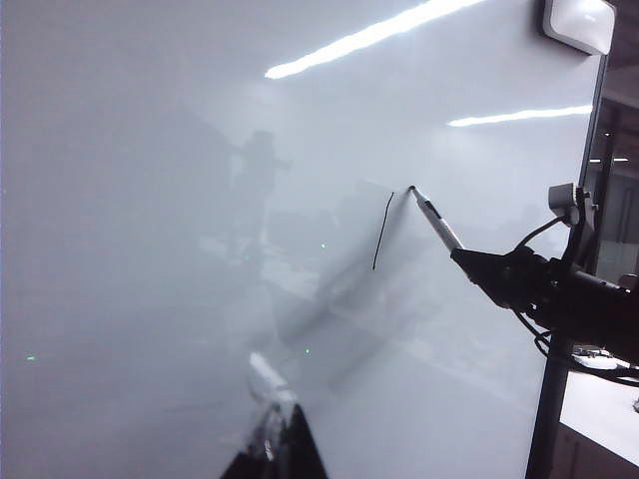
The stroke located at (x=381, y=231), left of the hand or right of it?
right
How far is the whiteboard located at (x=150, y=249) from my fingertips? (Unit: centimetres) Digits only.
35.6
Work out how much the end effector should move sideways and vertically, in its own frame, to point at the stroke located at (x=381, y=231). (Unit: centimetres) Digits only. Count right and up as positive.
6.8, -16.6
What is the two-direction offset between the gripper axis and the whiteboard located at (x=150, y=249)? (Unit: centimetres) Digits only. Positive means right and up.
-15.6, -12.9
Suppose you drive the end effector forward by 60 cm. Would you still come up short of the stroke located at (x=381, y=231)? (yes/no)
No.
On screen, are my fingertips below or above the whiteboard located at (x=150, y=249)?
Below.
